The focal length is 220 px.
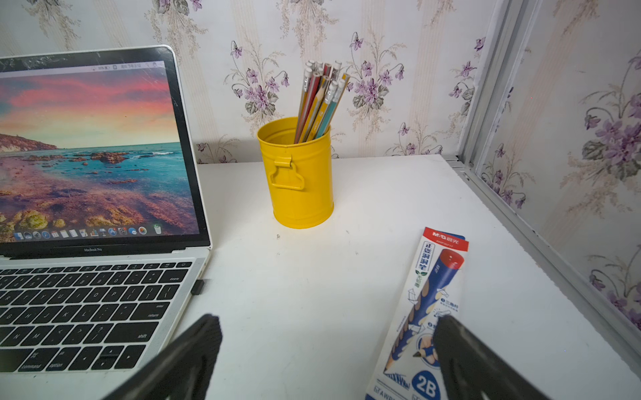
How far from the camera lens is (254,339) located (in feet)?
0.646

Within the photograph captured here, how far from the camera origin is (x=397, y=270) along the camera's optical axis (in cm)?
24.5

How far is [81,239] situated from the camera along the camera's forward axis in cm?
28.1

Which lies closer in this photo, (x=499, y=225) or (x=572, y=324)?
(x=572, y=324)

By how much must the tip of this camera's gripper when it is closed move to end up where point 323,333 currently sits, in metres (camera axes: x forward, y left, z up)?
(0.103, 0.000, -0.060)

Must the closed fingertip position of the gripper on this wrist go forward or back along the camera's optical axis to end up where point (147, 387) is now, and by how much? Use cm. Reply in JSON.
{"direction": "back", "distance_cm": 3.3}

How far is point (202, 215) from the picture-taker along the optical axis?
0.868 feet

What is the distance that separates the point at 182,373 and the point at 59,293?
0.291 metres

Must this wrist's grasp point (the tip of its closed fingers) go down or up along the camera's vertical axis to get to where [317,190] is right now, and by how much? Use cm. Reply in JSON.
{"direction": "up", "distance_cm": 6.0}

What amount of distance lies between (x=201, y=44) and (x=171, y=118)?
24.5cm

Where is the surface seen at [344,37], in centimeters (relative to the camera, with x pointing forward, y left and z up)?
(38.8, -3.7, 26.0)

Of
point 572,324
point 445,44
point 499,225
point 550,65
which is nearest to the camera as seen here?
point 572,324

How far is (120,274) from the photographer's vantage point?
25.3cm

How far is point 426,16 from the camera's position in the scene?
37.2 cm

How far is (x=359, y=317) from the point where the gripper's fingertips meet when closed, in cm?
12.7

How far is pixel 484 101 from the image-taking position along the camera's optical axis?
0.419 m

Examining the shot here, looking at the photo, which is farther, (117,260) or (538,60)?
(538,60)

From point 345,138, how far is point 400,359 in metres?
0.383

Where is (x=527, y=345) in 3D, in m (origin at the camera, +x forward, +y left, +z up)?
(0.184, -0.168, -0.112)

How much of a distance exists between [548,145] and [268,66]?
0.468 metres

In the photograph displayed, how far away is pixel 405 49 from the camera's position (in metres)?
0.396

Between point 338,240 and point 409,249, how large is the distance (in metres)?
0.085

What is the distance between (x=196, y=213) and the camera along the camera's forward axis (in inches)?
10.43

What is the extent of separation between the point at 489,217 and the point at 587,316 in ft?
0.410

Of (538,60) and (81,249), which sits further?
(538,60)

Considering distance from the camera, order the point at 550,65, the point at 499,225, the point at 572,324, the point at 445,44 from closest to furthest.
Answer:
the point at 572,324
the point at 499,225
the point at 550,65
the point at 445,44

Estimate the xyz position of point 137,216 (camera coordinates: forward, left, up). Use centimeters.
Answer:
(27.1, 22.3, -2.0)
